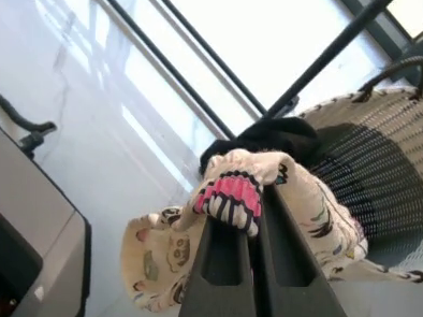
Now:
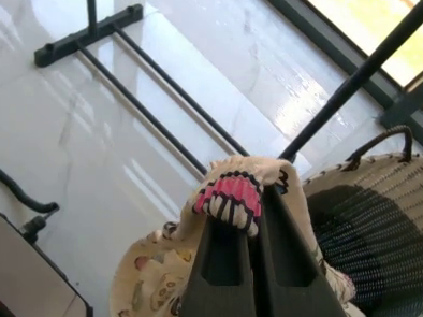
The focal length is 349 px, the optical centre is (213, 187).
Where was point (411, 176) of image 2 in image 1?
[419, 116]
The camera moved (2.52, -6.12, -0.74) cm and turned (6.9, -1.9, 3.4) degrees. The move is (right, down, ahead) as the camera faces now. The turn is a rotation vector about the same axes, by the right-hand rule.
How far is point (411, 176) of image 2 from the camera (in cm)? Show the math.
In image 1: (419, 116)
Lens distortion: small
Without the rotation = (419, 116) rotated by (-6.9, 1.9, -3.4) degrees = (427, 146)
Parallax in y = 146 - 176 = -30 px
Pixels from centre = 146 - 187 = -41 px
Depth = (focal length * move down - pixels from centre * move ahead) / parallax = (349 * (-6.12) - (-41) * (-0.74)) / (-30) = (-2135.88 - 30.34) / (-30) = -2166.22 / (-30) = 72.2 cm
